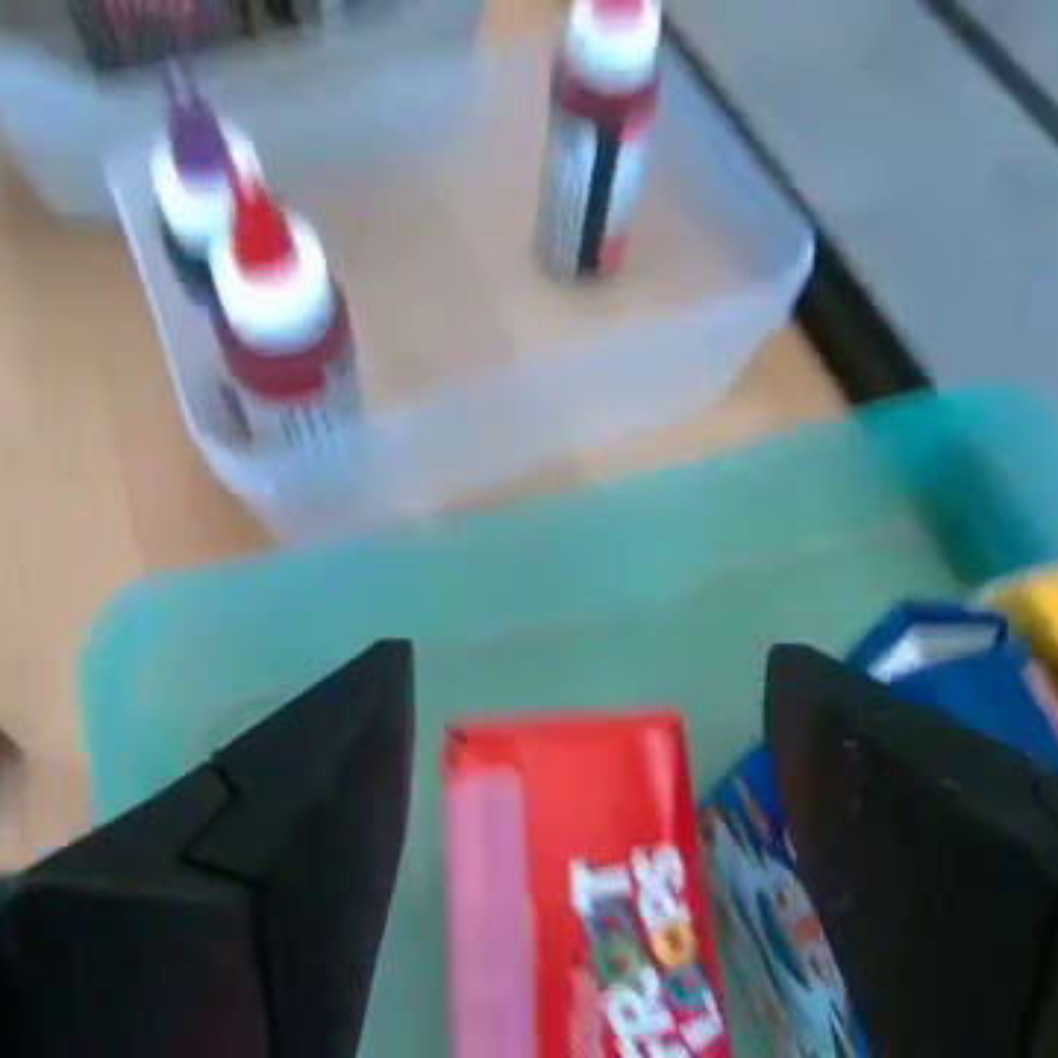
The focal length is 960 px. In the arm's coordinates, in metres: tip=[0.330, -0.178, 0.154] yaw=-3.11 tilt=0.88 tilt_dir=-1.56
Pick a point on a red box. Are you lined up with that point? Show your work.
Red box: at (589, 886)
Spot straight below the gripper: (573, 777)
Error right in the image ≈ 0.002 m
Error up in the image ≈ -0.015 m
Image right, in the arm's axes = (cos(yaw), sin(yaw)) = (cos(-3.11), sin(-3.11)) = (-1.000, -0.032)
Image up, in the arm's axes = (-sin(yaw), cos(yaw)) = (0.032, -1.000)
Move = error right · image right + error up · image up = 0.002 · (-1.000, -0.032) + (-0.015) · (0.032, -1.000) = (-0.002, 0.015) m
Target = tip + move = (0.330, -0.178) + (-0.002, 0.015) = (0.328, -0.163) m
Length of the move = √((-0.002)² + 0.015²) = 0.015 m
Lined up (within 0.02 m)? 0.015 < 0.02, so yes
